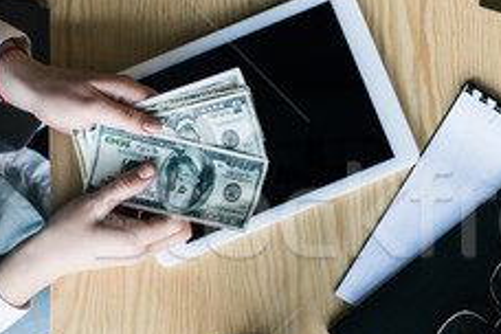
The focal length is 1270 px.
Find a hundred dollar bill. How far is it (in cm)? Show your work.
Location: (181, 176)
Edge pixels: (93, 154), (258, 196)
Apparent size = √((258 - 93)² + (196 - 154)²) = 170 px
Physical size ≈ 14.3 cm
Depth = focal length · physical size / apparent size = 1270 · 14.3 / 170 = 106.8 cm
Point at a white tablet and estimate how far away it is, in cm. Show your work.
Location: (299, 102)
Edge pixels: (273, 7), (328, 198)
Apparent size = √((328 - 273)² + (198 - 7)²) = 199 px
Physical size ≈ 16.8 cm
Depth = focal length · physical size / apparent size = 1270 · 16.8 / 199 = 107.2 cm
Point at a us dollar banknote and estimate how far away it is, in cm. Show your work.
Location: (187, 152)
Edge pixels: (78, 159), (264, 148)
Apparent size = √((264 - 78)² + (159 - 148)²) = 186 px
Physical size ≈ 15.7 cm
Depth = focal length · physical size / apparent size = 1270 · 15.7 / 186 = 107.2 cm
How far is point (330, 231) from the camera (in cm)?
108.1
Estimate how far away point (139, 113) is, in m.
1.05
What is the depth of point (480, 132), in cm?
107.7
